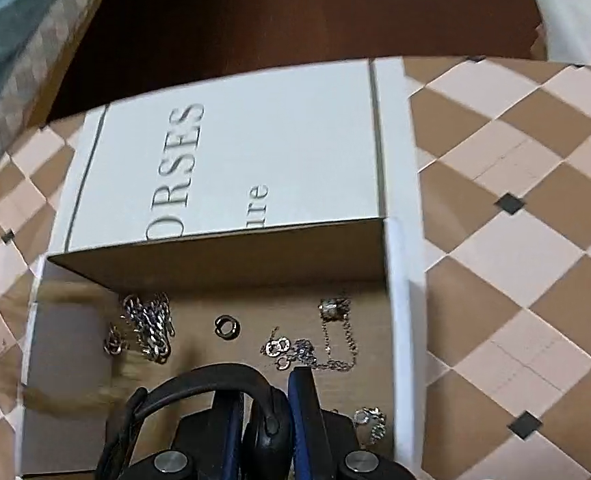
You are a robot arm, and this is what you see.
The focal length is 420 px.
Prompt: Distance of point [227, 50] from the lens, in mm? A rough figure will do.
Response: about 988 millimeters

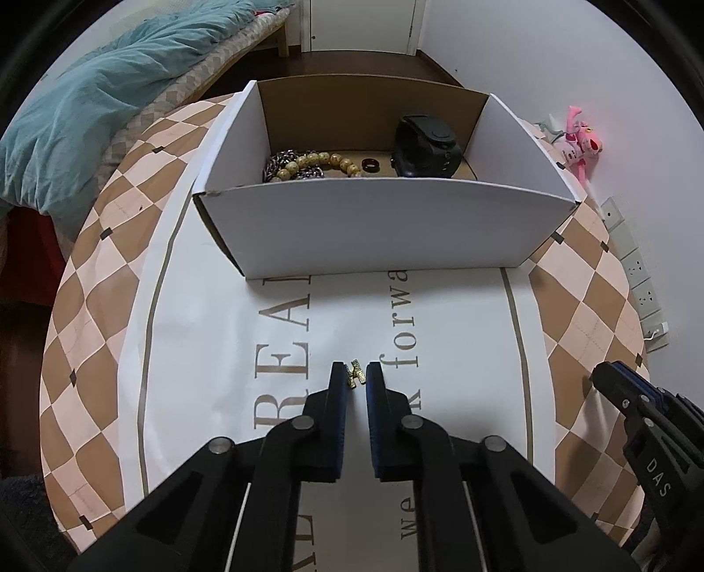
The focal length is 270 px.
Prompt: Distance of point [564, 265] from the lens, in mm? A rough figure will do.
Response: about 167 millimeters

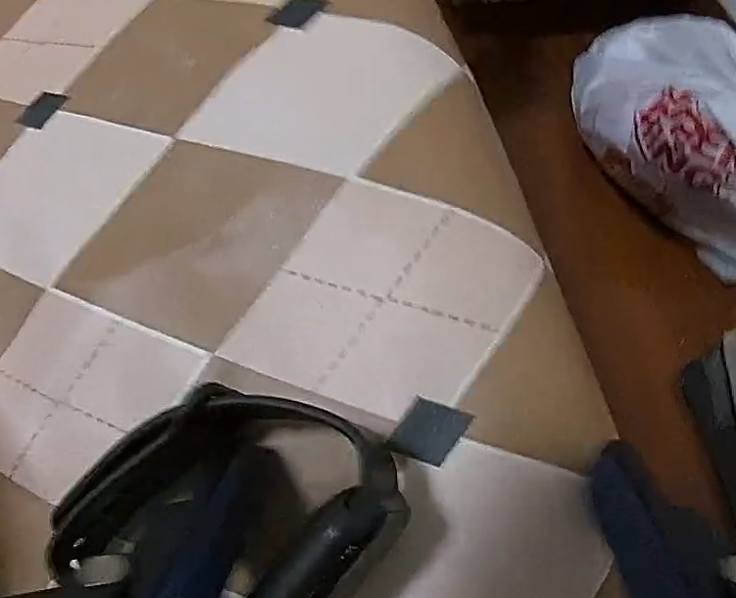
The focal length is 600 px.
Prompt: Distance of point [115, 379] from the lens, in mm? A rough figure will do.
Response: about 133 millimeters

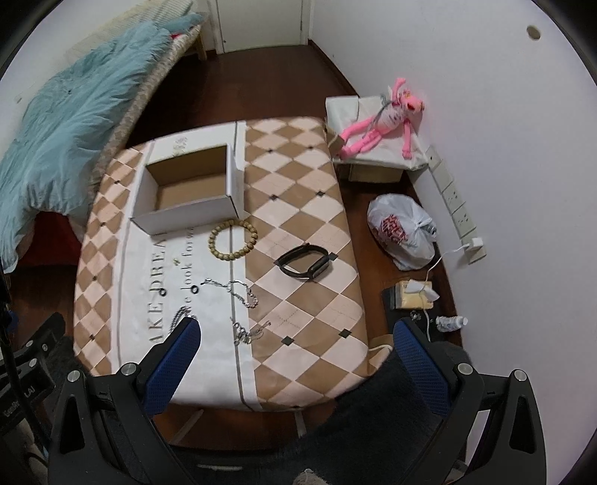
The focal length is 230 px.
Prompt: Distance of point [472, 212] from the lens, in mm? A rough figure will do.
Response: about 553 millimeters

